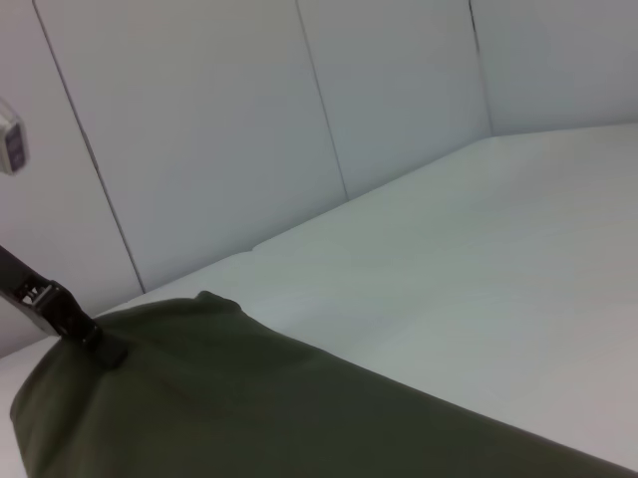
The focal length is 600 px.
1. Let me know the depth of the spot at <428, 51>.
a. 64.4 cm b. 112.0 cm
b
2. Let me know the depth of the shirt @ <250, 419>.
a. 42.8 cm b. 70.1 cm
a
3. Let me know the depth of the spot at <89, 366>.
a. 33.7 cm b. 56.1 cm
b
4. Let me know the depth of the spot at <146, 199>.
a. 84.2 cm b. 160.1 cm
a
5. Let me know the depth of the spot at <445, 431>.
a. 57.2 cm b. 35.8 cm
b
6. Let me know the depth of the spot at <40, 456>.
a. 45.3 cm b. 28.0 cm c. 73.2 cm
a
